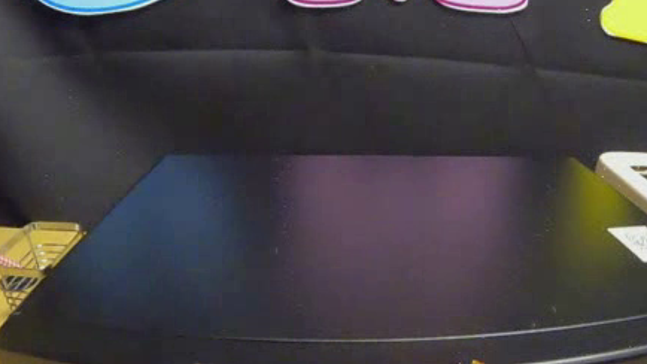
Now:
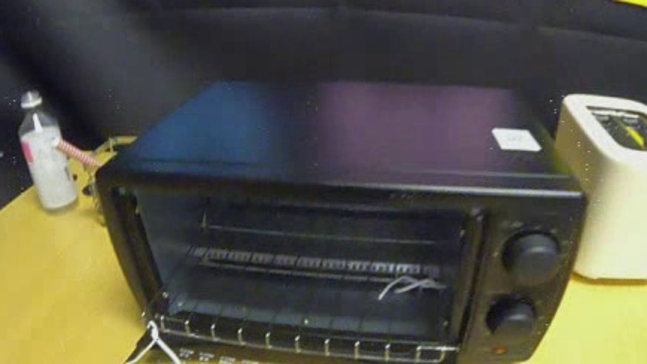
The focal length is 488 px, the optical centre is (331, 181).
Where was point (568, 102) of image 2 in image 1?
[608, 163]
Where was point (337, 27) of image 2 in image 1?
[305, 74]
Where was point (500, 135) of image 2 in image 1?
[621, 236]
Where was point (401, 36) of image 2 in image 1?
[383, 83]
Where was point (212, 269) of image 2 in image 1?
out of view
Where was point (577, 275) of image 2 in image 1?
out of view
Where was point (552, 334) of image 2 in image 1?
out of view
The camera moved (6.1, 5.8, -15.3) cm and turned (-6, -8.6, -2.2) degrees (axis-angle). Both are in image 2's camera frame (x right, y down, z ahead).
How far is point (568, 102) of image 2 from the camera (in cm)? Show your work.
Same point in image 1: (608, 163)
Lens distortion: too large to triangulate
Depth ≈ 55.2 cm
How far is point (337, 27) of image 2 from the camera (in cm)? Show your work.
Same point in image 1: (305, 74)
Lens distortion: too large to triangulate
Depth ≈ 79.5 cm
